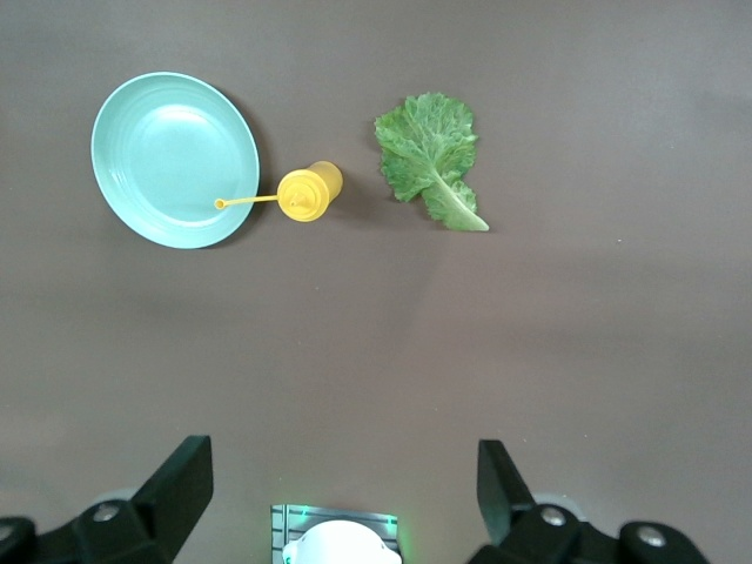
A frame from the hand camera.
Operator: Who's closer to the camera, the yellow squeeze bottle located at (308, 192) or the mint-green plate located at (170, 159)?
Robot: The yellow squeeze bottle.
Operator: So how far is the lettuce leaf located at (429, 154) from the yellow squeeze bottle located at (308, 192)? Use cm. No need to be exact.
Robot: 17 cm.
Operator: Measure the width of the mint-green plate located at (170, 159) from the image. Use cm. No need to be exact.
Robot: 20 cm.
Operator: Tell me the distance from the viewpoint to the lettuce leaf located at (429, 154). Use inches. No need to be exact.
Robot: 20 in.
